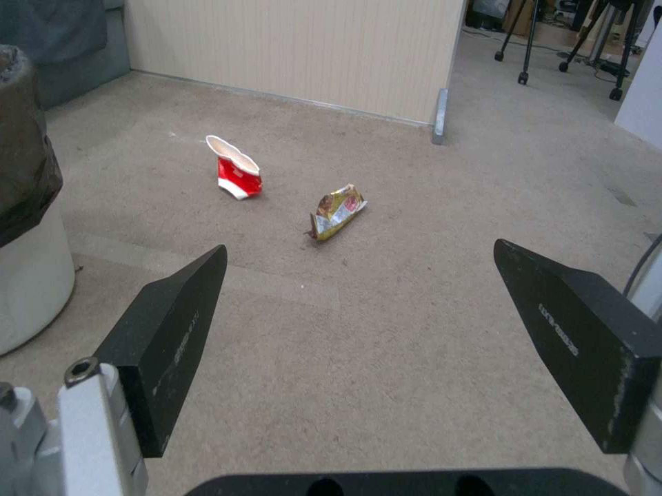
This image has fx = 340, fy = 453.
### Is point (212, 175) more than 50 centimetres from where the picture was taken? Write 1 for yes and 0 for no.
1

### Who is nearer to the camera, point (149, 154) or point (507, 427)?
That would be point (507, 427).

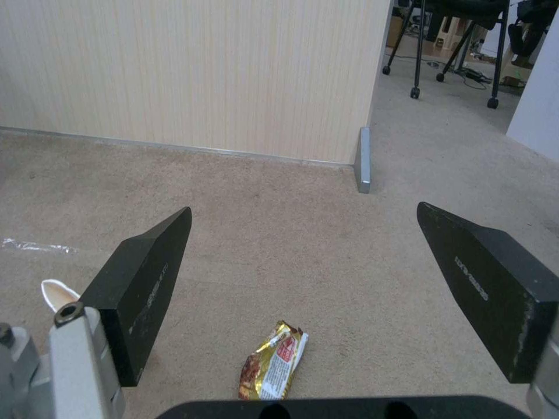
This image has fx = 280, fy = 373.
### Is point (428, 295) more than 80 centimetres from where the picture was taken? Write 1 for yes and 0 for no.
0

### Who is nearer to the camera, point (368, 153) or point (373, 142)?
That would be point (368, 153).

